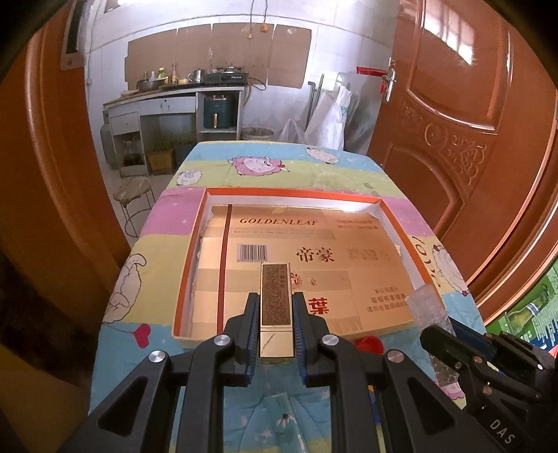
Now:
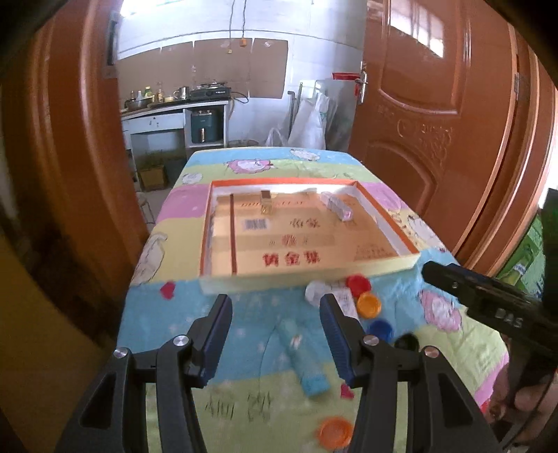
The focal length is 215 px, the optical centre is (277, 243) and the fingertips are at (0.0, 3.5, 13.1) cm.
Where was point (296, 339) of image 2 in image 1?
[284, 419]
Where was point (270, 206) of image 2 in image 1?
[275, 225]
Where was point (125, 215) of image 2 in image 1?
[91, 234]
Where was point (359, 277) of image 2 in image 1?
[372, 338]
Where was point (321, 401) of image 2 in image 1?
out of view
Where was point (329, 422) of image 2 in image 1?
out of view
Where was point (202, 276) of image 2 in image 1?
[176, 335]
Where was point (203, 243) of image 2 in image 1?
[183, 276]
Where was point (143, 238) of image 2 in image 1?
[121, 259]
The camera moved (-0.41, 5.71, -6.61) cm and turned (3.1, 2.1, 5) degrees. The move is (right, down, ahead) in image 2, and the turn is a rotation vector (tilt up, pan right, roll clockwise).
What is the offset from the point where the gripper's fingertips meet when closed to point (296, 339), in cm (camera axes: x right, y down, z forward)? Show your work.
Same point in image 1: (284, 419)
Lens distortion: too large to triangulate
Estimated depth ≈ 19.3 cm
Right of the camera ≈ 1.9 cm
Down from the camera ≈ 9.3 cm
From the fingertips = (right, down, depth) - fingertips = (1.9, 9.3, 19.3) - (0.0, 3.5, 13.1) = (1.9, 5.8, 6.2) cm
Between the fingers? no
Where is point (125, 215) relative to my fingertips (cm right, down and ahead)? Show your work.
Same point in image 1: (91, 234)
Lens distortion: too large to triangulate
Estimated depth ≈ 22.5 cm
Right of the camera ≈ -19.7 cm
Down from the camera ≈ -3.6 cm
From the fingertips = (right, down, depth) - fingertips = (-19.7, -3.6, 22.5) - (0.0, 3.5, 13.1) = (-19.7, -7.1, 9.4) cm
Between the fingers? no
